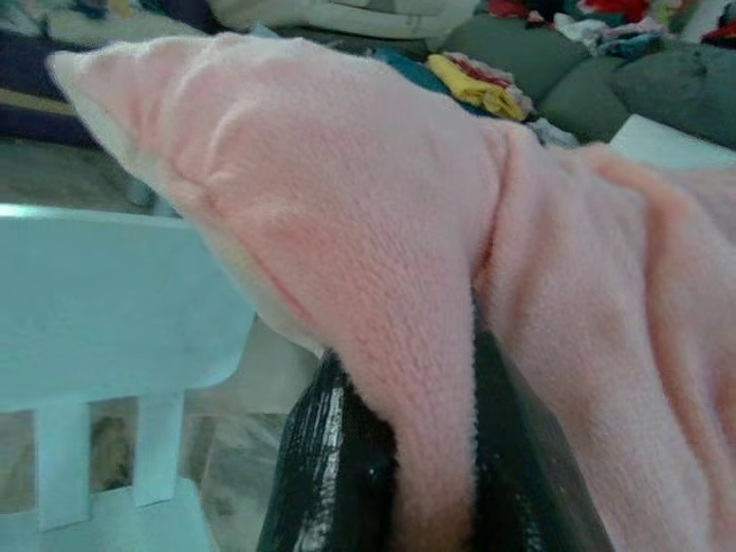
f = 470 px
How far apart, point to point, are the pink fabric at <437, 345> and the point at <666, 40>? (Unit: centimetres) Roughly is fine. -> 112 centimetres
Need to know the nearer one: the point at <108, 296> or the pink fabric at <437, 345>. -> the pink fabric at <437, 345>
Who's closer to the camera, the point at <666, 40> or the point at <259, 135>? -> the point at <259, 135>
What's the distance to the point at <703, 449> from the camera position? (Unit: centimetres) Roughly is fine. -> 9 centimetres
Determine the distance from the point at <690, 221> to the point at <66, 377>. (Unit: centimetres) Roughly is fine. -> 51 centimetres
